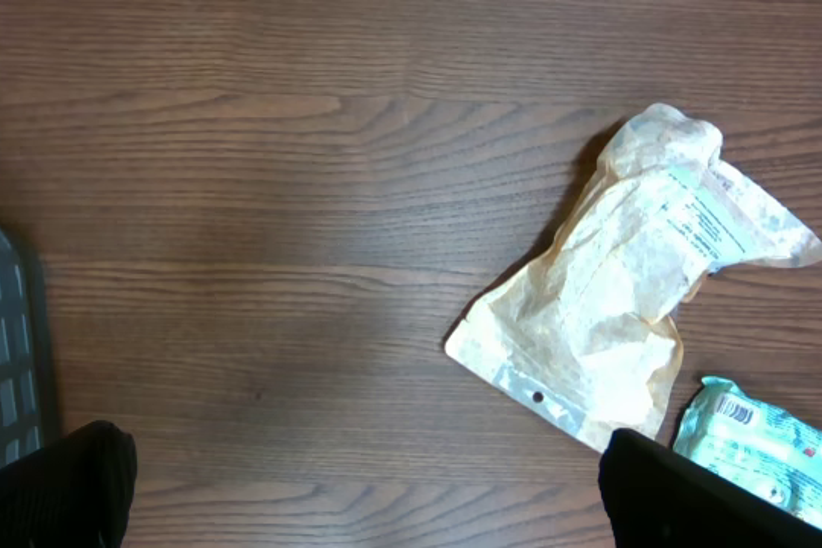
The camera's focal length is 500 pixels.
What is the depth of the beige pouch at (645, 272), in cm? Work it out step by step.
Physical span ≈ 20.9 cm
Endpoints: (523, 402), (740, 173)
Apparent span = √((740 − 523)² + (402 − 173)²) = 315 px
Distance from the camera = focal length × physical span / apparent span = 500 × 20.9 / 315 = 33.2 cm
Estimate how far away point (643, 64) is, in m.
0.363
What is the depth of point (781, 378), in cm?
37.1
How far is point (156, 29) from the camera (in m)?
0.356
